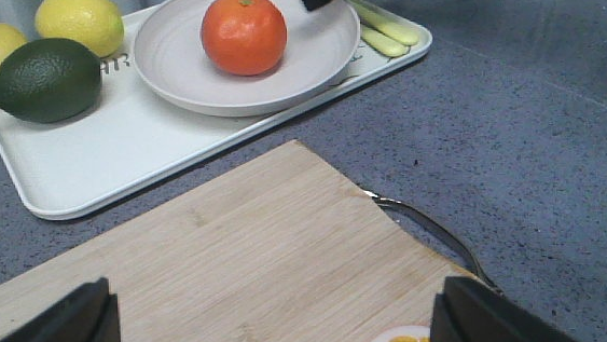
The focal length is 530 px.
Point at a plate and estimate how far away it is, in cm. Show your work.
Pixel: (173, 63)
Opposite edges: (134, 46), (357, 46)
Size in pixels = 357 − 134 = 223 px
Real size ≈ 19.9 cm
Depth = focal length × real size / size in pixels = 530 × 19.9 / 223 = 47.3 cm
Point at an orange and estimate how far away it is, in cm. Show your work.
Pixel: (243, 25)
Opposite edges: (201, 33), (286, 33)
Size in pixels = 286 − 201 = 85 px
Real size ≈ 7.2 cm
Depth = focal length × real size / size in pixels = 530 × 7.2 / 85 = 44.9 cm
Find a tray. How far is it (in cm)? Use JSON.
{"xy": [72, 167], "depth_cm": 39.8}
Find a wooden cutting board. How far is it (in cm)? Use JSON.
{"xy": [257, 283], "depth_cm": 29.4}
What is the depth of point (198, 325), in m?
0.277
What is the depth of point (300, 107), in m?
0.419
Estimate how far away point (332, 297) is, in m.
0.284
